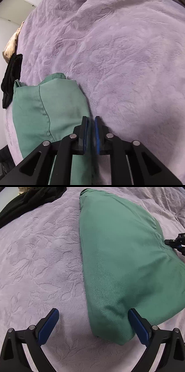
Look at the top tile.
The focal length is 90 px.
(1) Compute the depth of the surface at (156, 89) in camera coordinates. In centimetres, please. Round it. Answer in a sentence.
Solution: The surface at (156, 89) is at a depth of 9 cm.
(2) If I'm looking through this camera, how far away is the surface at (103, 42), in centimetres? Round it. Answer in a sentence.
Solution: The depth of the surface at (103, 42) is 13 cm.
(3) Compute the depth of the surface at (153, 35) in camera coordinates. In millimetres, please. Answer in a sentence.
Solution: The estimated depth of the surface at (153, 35) from the camera is 84 mm.
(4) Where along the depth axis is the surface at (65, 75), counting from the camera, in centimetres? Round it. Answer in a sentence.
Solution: The range from the camera to the surface at (65, 75) is 16 cm.
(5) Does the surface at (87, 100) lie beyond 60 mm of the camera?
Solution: yes
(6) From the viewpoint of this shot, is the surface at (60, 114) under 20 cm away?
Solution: yes
